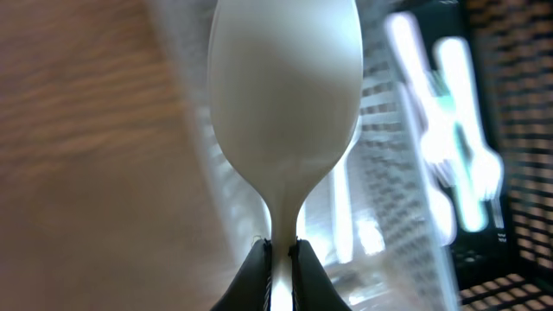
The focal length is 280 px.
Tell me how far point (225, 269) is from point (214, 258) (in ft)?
0.049

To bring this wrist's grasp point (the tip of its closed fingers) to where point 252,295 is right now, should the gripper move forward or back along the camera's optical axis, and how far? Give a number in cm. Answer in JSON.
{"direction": "back", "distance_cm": 3.3}

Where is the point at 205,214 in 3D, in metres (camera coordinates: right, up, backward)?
(-0.068, -0.054, -0.260)

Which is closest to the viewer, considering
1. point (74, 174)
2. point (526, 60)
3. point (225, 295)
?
point (225, 295)

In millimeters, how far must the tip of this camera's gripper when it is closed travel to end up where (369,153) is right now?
171

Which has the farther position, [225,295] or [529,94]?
[529,94]

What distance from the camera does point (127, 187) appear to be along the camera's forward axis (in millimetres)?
253

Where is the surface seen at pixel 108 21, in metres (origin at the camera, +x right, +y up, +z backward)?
(-0.146, 0.116, -0.237)

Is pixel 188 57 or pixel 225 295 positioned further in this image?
pixel 188 57

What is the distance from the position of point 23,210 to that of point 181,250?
0.143m

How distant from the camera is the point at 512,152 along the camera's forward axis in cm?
24.8

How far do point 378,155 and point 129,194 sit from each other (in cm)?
22.1

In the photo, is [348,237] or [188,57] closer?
[188,57]

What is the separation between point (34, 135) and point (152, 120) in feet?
0.337

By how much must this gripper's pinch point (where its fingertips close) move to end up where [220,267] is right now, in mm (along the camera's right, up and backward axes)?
(-54, -72, -171)

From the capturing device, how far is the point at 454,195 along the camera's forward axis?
10.58 inches

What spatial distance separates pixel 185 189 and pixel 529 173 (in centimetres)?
30.2

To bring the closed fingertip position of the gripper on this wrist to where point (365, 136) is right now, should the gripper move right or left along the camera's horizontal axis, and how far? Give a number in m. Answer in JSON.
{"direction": "right", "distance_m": 0.075}

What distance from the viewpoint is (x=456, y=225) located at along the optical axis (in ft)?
0.898

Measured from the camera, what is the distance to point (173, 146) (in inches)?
9.92

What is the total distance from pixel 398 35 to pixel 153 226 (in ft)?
0.927

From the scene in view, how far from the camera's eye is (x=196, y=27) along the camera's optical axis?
0.243 m

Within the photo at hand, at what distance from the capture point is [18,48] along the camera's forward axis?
9.24 inches

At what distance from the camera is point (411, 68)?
0.253 metres

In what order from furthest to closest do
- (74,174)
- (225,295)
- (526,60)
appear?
(74,174), (526,60), (225,295)

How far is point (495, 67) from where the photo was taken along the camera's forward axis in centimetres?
24.1

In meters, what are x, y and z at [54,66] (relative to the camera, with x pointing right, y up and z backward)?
(-0.193, 0.077, -0.238)
